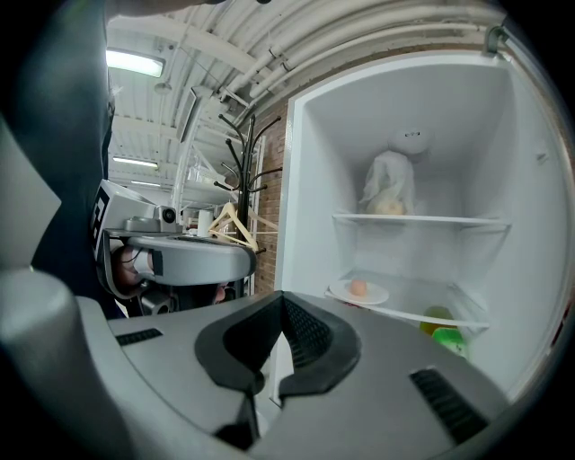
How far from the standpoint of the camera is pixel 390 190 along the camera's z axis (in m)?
0.321

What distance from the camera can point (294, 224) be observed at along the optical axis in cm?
22.9

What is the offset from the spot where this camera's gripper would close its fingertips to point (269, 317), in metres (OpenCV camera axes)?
(-0.006, 0.011, -0.021)

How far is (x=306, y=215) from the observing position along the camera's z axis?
9.86 inches

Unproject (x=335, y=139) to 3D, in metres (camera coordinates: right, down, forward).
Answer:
(0.126, -0.229, 0.309)

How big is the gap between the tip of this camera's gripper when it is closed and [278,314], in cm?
1.9

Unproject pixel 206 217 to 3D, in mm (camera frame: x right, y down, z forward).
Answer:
(-756, -86, 1154)

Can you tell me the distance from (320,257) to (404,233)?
38.5 centimetres

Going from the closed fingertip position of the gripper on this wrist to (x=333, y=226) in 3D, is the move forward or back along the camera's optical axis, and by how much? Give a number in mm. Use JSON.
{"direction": "forward", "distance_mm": 233}

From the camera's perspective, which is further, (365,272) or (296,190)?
(365,272)

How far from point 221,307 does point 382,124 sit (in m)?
0.409

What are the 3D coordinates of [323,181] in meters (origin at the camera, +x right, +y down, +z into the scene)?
(0.082, -0.102, 0.292)

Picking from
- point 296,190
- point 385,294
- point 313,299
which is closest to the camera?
point 313,299

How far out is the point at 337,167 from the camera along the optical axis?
0.344m

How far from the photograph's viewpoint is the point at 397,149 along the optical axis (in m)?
0.285

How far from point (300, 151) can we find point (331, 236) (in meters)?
0.210

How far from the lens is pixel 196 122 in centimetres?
61.6

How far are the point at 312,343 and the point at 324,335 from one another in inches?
0.67

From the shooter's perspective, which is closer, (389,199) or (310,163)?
(310,163)

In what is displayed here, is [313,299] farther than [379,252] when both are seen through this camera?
No

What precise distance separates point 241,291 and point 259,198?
837 millimetres

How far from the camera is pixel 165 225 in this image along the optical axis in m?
0.131

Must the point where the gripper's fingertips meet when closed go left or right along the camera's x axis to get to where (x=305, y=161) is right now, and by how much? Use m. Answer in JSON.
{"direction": "right", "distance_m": 0.040}

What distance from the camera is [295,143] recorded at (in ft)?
0.766

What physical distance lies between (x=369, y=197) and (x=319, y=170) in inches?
9.13

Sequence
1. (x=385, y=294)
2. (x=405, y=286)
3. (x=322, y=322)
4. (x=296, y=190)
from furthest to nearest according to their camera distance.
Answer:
(x=405, y=286), (x=385, y=294), (x=296, y=190), (x=322, y=322)

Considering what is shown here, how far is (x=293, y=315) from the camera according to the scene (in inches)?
3.40
